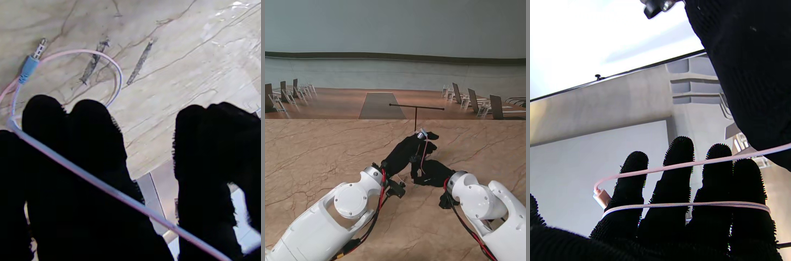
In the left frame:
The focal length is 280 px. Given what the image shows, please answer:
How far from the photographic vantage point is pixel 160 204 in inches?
23.50

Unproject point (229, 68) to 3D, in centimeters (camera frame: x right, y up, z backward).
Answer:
(14.5, 9.1, -39.9)

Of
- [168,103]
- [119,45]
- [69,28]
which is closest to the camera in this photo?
[69,28]

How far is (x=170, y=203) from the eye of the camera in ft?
1.996

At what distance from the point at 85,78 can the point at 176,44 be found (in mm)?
97

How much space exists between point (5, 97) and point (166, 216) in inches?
18.71

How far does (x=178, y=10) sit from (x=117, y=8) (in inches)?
2.53

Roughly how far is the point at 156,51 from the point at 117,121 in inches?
3.72

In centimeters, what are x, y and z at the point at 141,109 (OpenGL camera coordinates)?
(1.3, 2.5, -32.3)

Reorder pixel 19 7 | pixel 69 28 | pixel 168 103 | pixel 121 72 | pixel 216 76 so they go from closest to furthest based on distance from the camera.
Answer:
pixel 19 7, pixel 69 28, pixel 121 72, pixel 168 103, pixel 216 76

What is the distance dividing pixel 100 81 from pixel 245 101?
471 mm

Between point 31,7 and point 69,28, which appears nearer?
point 31,7

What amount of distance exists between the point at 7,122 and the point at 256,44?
34.8 cm

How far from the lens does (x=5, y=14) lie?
14.4 centimetres

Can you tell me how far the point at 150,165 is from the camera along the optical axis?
0.534m

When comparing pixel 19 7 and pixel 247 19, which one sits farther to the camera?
pixel 247 19

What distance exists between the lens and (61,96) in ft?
0.720

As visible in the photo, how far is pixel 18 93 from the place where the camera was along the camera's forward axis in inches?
7.53

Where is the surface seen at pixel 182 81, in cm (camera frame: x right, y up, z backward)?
(6.4, 5.9, -33.5)

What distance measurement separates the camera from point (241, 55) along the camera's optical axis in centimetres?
38.5

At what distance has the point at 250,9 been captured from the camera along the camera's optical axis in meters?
0.300

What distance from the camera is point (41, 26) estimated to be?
0.162 m

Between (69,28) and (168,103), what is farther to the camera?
(168,103)
